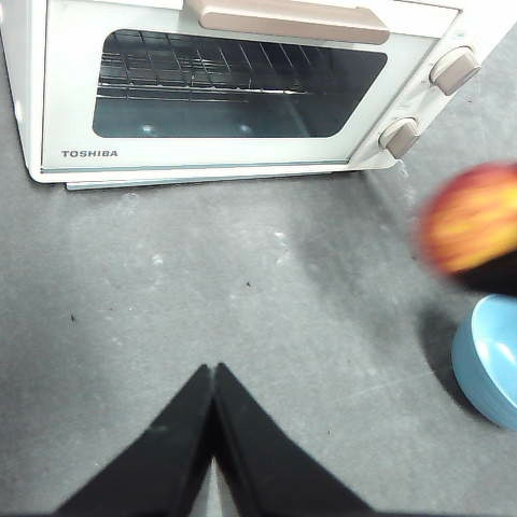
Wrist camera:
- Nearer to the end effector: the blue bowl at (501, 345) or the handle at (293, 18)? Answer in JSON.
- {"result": "handle"}
